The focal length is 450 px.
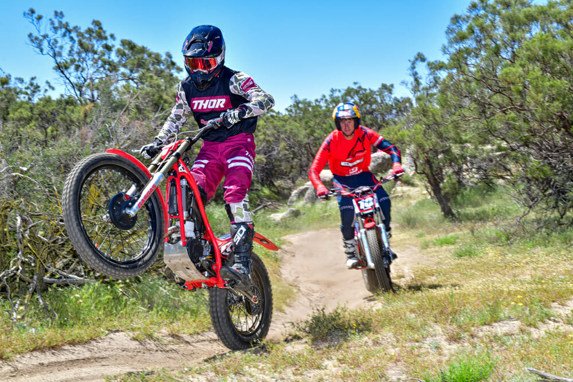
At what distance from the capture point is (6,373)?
12.6 ft

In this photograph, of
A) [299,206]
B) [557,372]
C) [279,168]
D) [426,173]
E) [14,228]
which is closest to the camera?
[557,372]

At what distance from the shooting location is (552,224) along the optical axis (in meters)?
8.60

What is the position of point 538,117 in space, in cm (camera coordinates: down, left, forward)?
(-125, -428, 771)

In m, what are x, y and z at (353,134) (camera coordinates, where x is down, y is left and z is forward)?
(-0.88, -1.06, 7.14)

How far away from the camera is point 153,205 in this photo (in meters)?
3.88

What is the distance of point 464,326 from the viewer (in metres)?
4.38

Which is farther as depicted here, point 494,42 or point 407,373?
point 494,42

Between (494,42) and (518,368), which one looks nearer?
(518,368)

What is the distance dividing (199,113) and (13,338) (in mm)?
2808

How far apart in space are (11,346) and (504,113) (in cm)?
878

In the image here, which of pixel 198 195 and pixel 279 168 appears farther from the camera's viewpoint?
pixel 279 168

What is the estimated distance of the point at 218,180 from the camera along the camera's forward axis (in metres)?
4.70

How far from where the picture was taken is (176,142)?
4.10 m

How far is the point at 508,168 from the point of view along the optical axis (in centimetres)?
1025

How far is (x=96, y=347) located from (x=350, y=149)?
4481mm

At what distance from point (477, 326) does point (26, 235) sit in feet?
16.4

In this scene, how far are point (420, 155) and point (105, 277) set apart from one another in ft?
30.6

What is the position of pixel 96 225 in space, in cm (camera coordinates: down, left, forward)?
(32, 175, 418)

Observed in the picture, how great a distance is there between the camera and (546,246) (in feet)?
25.8

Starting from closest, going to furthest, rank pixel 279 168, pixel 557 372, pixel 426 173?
pixel 557 372 < pixel 426 173 < pixel 279 168

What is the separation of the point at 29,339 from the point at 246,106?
3.04 metres

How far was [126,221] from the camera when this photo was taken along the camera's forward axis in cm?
349
